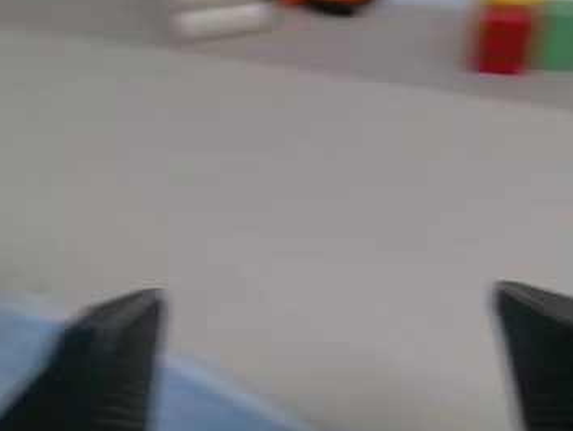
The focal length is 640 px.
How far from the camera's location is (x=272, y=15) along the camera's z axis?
0.607 metres

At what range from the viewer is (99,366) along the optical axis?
7.2 cm

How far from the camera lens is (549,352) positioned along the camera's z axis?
8.4 centimetres

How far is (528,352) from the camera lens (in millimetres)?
90

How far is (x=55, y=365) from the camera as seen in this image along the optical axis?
0.239ft

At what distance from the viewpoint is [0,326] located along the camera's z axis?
0.242 metres

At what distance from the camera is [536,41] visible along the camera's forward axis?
0.469 meters

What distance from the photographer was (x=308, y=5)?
636 millimetres

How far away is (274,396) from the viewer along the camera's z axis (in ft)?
0.687
